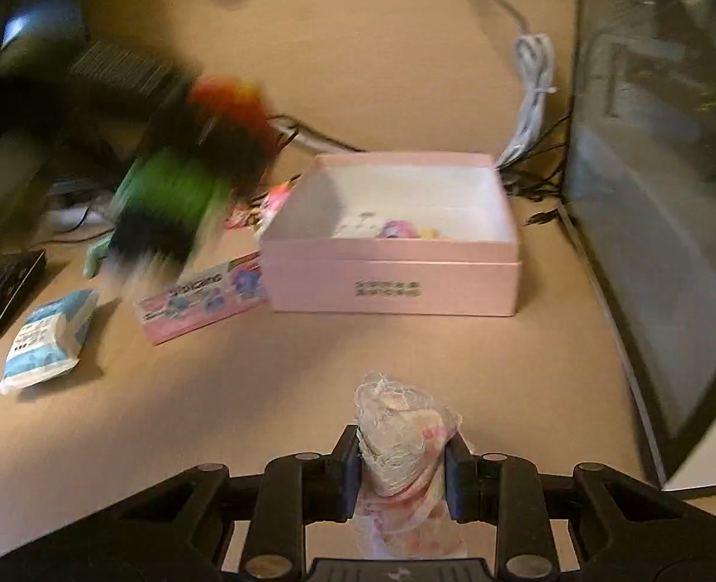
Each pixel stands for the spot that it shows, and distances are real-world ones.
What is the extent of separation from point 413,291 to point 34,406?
348 millimetres

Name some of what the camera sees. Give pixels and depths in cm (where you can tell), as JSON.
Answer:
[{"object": "open pink box", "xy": [392, 282], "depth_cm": 34.3}, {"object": "blue-white packet", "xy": [45, 340], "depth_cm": 31.0}, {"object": "dark glass-fronted computer case", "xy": [689, 168]}, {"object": "pink card pack", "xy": [196, 304], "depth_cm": 36.4}, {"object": "white cable", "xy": [532, 91]}]

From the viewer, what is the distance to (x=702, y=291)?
0.184 metres

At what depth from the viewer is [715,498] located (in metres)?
0.189

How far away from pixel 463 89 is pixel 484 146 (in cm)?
8.0

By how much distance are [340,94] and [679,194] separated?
0.417 metres

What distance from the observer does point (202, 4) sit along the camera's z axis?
46.1 centimetres

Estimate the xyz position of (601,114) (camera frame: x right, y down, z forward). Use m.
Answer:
(0.214, -0.166, 0.337)

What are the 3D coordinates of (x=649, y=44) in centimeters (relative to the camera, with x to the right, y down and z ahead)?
(19.5, -18.1, 22.6)

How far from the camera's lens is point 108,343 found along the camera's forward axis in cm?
36.7

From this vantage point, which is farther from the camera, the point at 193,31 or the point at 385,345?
the point at 193,31

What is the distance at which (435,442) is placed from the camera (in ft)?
0.372

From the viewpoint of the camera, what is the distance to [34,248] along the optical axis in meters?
0.568

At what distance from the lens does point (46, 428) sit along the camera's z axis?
28.6cm

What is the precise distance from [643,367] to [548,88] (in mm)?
337

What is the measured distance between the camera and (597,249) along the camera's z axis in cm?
35.3
